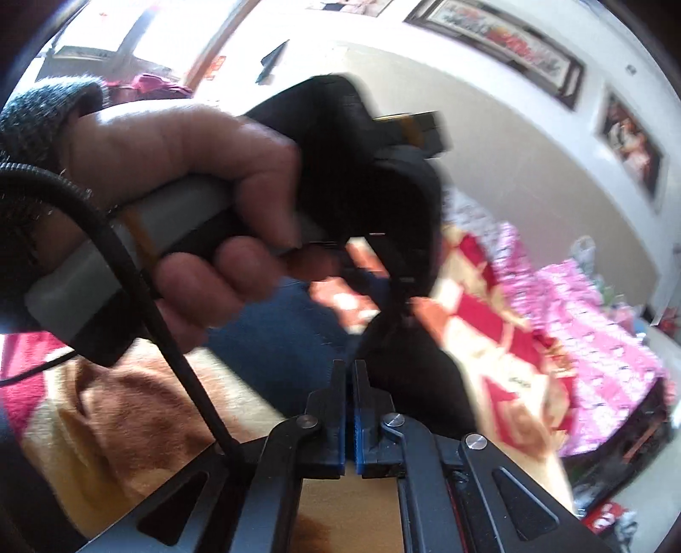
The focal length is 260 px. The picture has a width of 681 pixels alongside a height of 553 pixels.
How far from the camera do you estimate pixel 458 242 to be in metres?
0.970

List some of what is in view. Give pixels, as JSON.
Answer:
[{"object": "dark cloth", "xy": [409, 374]}]

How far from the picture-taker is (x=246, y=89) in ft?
4.242

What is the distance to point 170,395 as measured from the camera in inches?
4.48

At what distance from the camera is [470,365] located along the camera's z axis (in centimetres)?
36.9

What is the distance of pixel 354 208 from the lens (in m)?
0.103

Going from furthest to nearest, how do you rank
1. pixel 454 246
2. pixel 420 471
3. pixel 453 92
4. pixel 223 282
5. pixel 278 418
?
pixel 453 92, pixel 454 246, pixel 278 418, pixel 223 282, pixel 420 471

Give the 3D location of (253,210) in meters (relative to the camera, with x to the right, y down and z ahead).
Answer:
(-0.031, -0.031, 0.084)

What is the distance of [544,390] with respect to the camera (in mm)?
363

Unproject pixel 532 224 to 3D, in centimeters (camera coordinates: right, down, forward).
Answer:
(113.7, -45.9, 122.0)

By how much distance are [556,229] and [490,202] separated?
483mm

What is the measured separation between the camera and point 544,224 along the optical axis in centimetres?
119.2

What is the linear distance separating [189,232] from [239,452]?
71mm

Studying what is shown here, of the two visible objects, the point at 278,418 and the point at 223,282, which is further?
the point at 278,418

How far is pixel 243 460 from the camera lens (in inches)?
2.45

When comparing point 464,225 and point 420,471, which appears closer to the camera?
point 420,471

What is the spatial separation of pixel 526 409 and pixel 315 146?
0.445 m

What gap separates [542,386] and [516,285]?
2.588 feet
